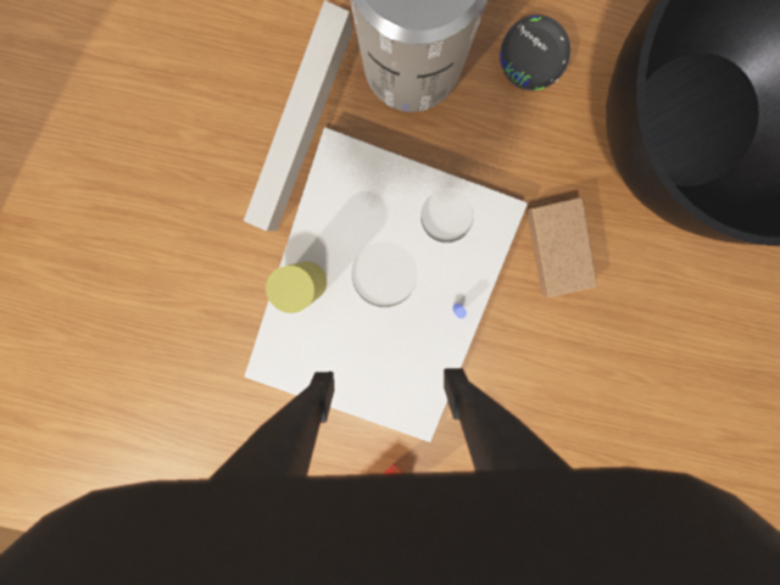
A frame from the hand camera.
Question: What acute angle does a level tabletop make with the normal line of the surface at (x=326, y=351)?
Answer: 90 deg

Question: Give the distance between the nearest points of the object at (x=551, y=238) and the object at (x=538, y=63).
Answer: 8.4 centimeters

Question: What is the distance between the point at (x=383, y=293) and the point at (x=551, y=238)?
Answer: 13.6 centimeters

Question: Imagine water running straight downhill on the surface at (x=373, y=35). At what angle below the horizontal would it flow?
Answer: 90 deg

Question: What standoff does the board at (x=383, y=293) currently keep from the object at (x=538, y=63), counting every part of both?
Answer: 7.6 centimeters

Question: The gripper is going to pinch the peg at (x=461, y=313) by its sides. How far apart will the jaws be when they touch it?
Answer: 0.9 centimeters

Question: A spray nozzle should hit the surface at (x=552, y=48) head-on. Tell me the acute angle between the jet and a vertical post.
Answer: 2 deg

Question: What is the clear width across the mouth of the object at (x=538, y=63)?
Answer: 4.9 centimeters

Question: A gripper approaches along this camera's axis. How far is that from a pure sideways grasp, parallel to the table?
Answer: 82 deg

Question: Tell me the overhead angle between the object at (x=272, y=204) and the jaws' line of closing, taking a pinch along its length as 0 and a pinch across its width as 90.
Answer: 65 deg

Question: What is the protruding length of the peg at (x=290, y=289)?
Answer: 4.7 centimeters

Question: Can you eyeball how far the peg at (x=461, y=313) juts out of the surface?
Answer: 1.8 centimeters

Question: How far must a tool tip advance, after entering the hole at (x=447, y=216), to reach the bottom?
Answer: 0.7 centimeters

